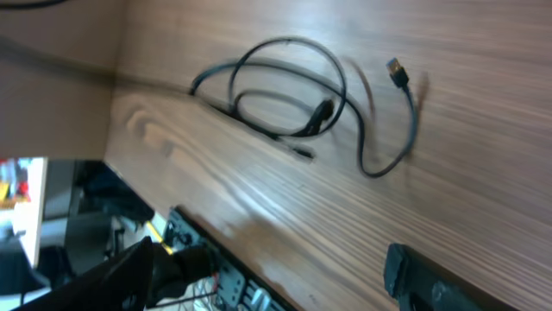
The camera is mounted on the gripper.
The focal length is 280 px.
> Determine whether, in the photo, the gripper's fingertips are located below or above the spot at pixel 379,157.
The gripper's fingertips appear below the spot at pixel 379,157 in the photo.
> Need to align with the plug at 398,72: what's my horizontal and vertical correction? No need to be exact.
The sideways and vertical offset from the gripper's axis to the plug at 398,72 is 0.14 metres right and 0.02 metres up.
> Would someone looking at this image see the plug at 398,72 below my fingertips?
No.
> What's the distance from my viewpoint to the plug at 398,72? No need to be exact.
The plug at 398,72 sits 0.32 metres from the camera.
